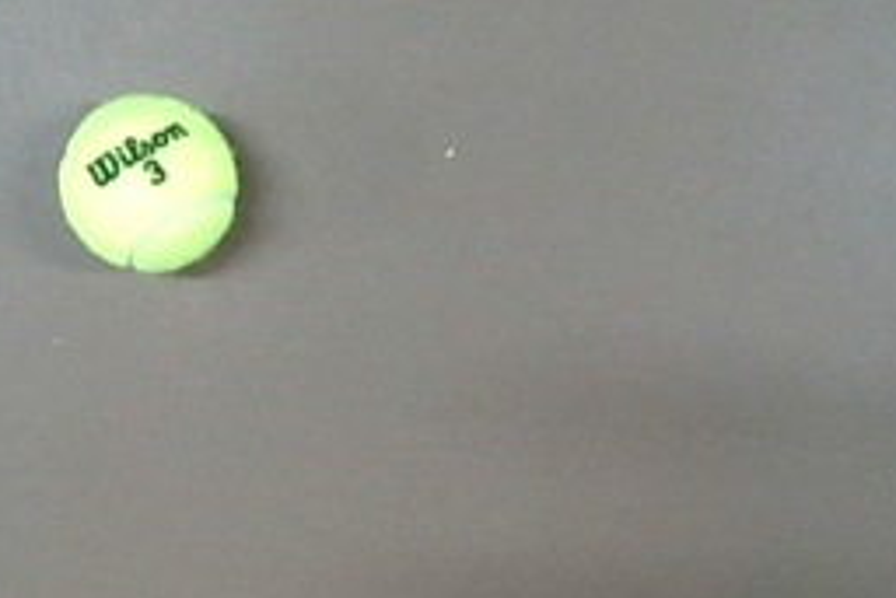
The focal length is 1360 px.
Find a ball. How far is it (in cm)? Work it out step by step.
Pixel: (145, 176)
Edge pixels: (61, 183), (236, 183)
Apparent size = 236 - 61 = 175 px
Actual size ≈ 6.6 cm
Distance = focal length · actual size / apparent size = 1360 · 6.6 / 175 = 51.3 cm
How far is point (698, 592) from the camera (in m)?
0.604
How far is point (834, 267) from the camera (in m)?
0.581
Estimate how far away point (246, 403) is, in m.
0.585
